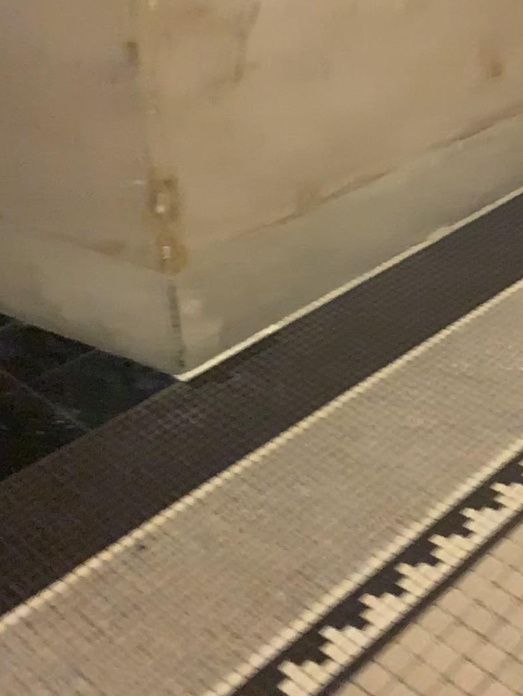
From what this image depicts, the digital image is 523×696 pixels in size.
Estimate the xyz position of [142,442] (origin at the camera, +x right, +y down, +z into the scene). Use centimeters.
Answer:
(-20, 16, 180)

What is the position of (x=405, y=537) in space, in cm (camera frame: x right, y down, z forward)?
(22, 29, 159)

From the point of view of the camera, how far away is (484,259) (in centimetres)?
227

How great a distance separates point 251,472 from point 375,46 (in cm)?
86

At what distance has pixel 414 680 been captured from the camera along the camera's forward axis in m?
1.37

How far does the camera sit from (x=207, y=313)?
77.5 inches

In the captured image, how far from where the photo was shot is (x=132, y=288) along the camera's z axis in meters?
1.91

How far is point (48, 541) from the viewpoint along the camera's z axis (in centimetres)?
161

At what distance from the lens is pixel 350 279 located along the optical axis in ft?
7.32

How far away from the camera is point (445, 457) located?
1726 mm

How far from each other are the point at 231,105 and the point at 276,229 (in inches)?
11.3

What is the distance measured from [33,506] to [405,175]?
107 centimetres

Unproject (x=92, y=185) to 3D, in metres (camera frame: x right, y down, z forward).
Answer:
(-0.29, -0.28, 1.84)

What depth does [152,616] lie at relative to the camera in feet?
4.87

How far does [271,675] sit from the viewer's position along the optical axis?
1393 millimetres
